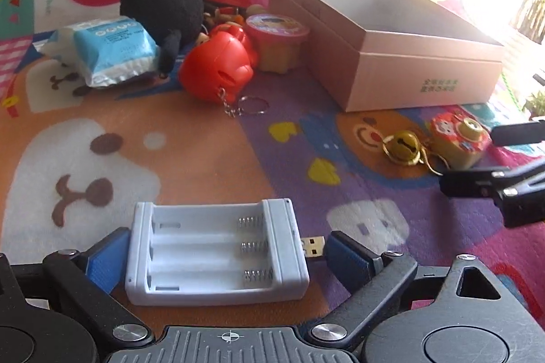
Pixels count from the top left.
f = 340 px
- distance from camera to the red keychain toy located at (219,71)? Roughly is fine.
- ~0.22 meters
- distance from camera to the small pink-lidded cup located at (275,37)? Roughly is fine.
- ~0.26 meters
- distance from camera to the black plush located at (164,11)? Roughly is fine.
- ~0.28 meters
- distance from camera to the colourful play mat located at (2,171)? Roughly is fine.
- ~0.19 meters
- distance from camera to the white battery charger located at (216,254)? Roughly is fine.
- ~0.13 meters
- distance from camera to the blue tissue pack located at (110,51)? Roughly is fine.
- ~0.24 meters
